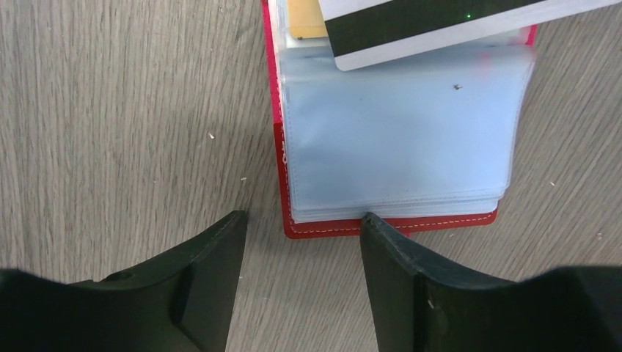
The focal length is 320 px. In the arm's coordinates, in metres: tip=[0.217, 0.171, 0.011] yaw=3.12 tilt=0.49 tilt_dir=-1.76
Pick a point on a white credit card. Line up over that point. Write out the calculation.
White credit card: at (381, 31)
Going straight down, the gripper lands at: (300, 218)
Gap right in the image ≈ 0.025 m
Gap up in the image ≈ 0.079 m
Image right, in the arm's axes = (cos(yaw), sin(yaw)) = (cos(3.12), sin(3.12)) = (-1.000, 0.022)
Image up, in the arm's axes = (-sin(yaw), cos(yaw)) = (-0.022, -1.000)
Move = gap right × image right + gap up × image up = 0.025 × (-1.000, 0.022) + 0.079 × (-0.022, -1.000) = (-0.027, -0.078) m
Goal = tip + move = (0.217, 0.171) + (-0.027, -0.078) = (0.190, 0.093) m
Length of the move = √((-0.027)² + (-0.078)²) = 0.083 m
Lined up before the move (within 0.02 m)? 0.083 ≥ 0.02, so no
